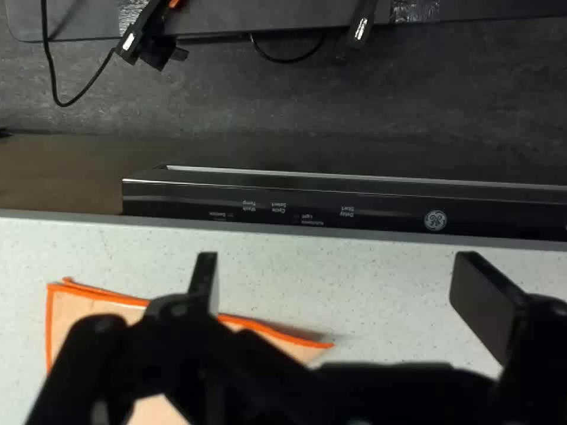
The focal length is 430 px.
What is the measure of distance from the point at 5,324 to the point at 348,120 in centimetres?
102.2

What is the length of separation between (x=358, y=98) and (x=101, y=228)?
98.4cm

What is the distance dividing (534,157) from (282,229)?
1.126 meters

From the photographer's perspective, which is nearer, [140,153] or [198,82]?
[140,153]

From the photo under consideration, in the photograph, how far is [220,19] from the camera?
0.456m

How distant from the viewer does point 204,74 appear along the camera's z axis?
1217 mm

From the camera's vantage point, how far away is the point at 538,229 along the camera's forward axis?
451 mm

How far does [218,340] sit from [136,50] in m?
0.414

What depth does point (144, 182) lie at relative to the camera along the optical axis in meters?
0.444

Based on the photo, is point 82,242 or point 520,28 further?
point 520,28

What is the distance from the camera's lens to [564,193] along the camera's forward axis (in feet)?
1.577

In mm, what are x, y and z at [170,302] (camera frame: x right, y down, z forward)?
(-31, 24, 116)

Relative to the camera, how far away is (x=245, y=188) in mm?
448

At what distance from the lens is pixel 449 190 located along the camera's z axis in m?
0.469

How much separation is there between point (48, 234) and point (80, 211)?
0.203 feet

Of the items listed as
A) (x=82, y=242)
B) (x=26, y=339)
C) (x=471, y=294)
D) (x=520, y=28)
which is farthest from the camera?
(x=520, y=28)

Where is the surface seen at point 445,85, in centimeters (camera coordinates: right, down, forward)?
(43.6, -34.4, 121.8)

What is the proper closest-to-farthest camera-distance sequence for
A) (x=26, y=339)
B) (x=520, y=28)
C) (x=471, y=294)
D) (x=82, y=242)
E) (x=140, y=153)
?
(x=471, y=294) < (x=82, y=242) < (x=26, y=339) < (x=140, y=153) < (x=520, y=28)

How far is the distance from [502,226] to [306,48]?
880 millimetres

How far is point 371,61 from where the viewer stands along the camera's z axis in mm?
1206

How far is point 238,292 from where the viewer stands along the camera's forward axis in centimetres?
40.0

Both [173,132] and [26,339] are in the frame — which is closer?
[26,339]

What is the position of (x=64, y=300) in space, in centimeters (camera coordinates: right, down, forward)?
(-20.9, 8.4, 39.8)
